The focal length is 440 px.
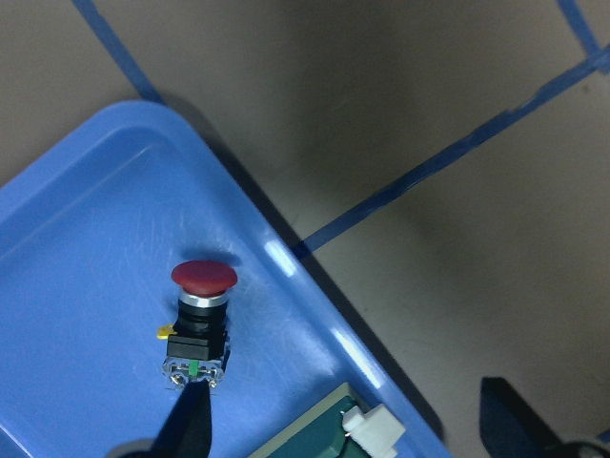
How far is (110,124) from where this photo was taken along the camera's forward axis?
0.222 metres

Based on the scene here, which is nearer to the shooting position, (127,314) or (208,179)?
(208,179)

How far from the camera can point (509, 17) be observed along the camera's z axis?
23.5 centimetres

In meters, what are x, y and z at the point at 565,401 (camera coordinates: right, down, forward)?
(0.159, 0.107, 0.272)

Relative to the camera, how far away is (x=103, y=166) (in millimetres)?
234

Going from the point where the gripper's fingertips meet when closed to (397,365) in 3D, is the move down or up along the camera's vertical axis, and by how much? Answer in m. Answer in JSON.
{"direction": "down", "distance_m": 0.024}

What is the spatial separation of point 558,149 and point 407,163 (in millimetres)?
85

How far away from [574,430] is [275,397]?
18.9cm

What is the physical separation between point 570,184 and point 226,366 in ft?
0.734

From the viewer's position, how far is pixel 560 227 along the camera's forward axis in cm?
25.4

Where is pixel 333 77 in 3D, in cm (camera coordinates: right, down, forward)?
(1.3, -8.1, 23.9)

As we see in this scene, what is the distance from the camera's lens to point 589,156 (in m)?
0.248

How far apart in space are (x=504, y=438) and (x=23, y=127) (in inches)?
10.56

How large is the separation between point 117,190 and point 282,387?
147 millimetres

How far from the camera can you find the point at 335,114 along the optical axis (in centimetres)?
24.2

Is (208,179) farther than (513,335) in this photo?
No

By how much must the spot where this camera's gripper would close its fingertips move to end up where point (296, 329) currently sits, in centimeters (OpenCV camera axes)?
(-1.9, 0.0, 9.6)

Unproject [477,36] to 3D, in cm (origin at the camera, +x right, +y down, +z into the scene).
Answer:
(9.0, -10.3, 23.6)

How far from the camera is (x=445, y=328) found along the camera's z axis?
10.35 inches

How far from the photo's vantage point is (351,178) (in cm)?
24.8

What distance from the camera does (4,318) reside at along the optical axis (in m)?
0.252

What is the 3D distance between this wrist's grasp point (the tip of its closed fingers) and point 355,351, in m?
0.089

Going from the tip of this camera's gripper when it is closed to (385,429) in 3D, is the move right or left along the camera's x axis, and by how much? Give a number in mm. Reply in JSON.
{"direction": "right", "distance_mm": 31}

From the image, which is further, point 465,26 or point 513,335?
point 513,335

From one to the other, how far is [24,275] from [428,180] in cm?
23.4
